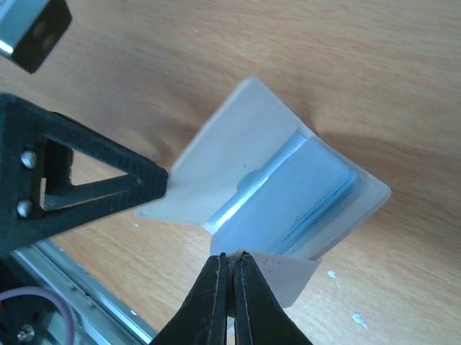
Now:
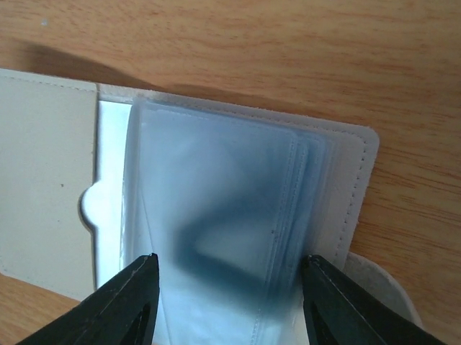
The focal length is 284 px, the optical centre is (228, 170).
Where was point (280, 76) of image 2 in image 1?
[442, 177]
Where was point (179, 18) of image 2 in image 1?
[380, 129]
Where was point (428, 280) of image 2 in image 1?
out of view
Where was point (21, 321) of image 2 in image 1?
[169, 299]
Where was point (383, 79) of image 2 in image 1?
out of view
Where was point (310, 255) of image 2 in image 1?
on the gripper
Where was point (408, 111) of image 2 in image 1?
out of view
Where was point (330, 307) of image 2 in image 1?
on the gripper
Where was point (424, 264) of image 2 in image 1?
out of view
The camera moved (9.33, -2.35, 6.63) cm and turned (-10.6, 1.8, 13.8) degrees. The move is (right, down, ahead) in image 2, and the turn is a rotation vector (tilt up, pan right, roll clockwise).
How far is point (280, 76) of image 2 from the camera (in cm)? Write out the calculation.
In image 1: (442, 177)
Lens distortion: small
Without the rotation = (442, 177) rotated by (10.6, -1.8, -13.8) degrees = (424, 74)
Disparity in x = 424 - 280 = 144 px
Pixels from centre = 424 - 228 = 196 px
Depth = (focal length * move right - pixels from centre * move ahead) / disparity = (284 * 9.33 - 196 * 6.63) / 144 = (2649.72 - 1299.48) / 144 = 1350.24 / 144 = 9.4 cm
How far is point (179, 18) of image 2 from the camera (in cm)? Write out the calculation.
In image 1: (380, 129)
Lens distortion: small
Without the rotation = (380, 129) rotated by (10.6, -1.8, -13.8) degrees = (356, 39)
Disparity in x = 356 - 179 = 177 px
Pixels from centre = 356 - 228 = 128 px
Depth = (focal length * move right - pixels from centre * move ahead) / disparity = (284 * 9.33 - 128 * 6.63) / 177 = (2649.72 - 848.64) / 177 = 1801.08 / 177 = 10.2 cm
